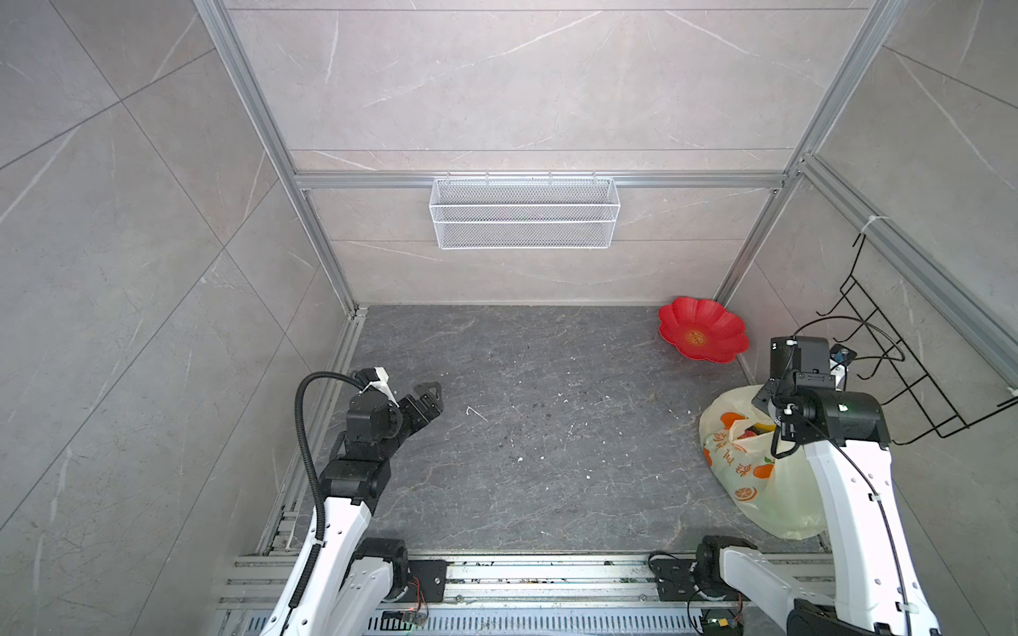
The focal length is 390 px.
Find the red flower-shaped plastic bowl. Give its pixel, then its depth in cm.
(700, 329), 116.8 cm
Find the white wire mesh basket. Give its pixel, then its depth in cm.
(547, 218), 95.7 cm
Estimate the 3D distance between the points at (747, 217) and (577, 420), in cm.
70.6
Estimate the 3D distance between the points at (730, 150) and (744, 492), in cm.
76.5
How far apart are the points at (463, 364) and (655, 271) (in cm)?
64.0
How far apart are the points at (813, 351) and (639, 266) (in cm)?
69.4
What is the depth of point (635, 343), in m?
1.138
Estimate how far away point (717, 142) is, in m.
0.886
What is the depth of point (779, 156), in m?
0.914
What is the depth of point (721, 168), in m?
0.935
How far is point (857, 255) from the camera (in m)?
0.761
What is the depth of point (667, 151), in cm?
89.8
